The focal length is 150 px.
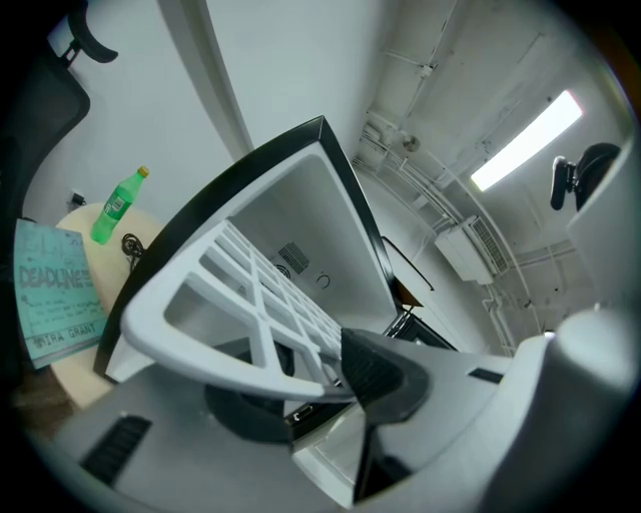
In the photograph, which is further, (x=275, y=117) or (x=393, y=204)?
(x=393, y=204)

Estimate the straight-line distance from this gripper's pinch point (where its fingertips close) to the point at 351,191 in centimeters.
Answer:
13.8

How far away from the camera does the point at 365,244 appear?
7.98 inches

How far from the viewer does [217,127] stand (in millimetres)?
721

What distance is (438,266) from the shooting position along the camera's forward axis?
1926 mm

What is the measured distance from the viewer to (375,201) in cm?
209.9

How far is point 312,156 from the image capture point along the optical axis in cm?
13.5

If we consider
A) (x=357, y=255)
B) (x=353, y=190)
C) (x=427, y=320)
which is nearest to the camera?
(x=353, y=190)

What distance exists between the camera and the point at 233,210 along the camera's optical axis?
0.12 m

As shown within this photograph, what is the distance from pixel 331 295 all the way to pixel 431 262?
217.8 centimetres

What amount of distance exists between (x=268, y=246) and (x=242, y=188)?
238 mm

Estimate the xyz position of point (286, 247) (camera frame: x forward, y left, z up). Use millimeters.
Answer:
(360, 80, 16)

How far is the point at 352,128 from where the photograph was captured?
148.1cm

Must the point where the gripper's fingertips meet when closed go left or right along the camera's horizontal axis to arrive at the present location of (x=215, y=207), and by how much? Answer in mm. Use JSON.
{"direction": "left", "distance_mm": 91}

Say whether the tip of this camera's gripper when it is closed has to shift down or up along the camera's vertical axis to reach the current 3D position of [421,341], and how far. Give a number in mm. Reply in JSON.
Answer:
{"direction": "down", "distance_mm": 130}

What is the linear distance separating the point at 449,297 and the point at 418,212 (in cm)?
137.3

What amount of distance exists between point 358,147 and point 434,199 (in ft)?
4.29

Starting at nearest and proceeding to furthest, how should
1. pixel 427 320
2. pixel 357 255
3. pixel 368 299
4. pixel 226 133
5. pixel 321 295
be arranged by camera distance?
1. pixel 357 255
2. pixel 368 299
3. pixel 321 295
4. pixel 226 133
5. pixel 427 320

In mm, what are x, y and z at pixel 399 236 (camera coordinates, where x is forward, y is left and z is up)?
(2000, -1124, 249)

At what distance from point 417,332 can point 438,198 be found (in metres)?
2.09

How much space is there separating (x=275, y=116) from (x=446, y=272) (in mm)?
2781

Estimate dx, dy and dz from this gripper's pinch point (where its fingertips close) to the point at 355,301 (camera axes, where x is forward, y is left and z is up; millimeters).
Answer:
(294, -89, -77)

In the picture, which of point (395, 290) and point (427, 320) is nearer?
point (395, 290)

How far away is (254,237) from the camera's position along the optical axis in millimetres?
316

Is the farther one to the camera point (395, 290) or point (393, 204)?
point (393, 204)

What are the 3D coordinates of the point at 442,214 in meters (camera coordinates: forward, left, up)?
(1.709, -1.674, 0.543)

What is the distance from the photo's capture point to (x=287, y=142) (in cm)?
11.4
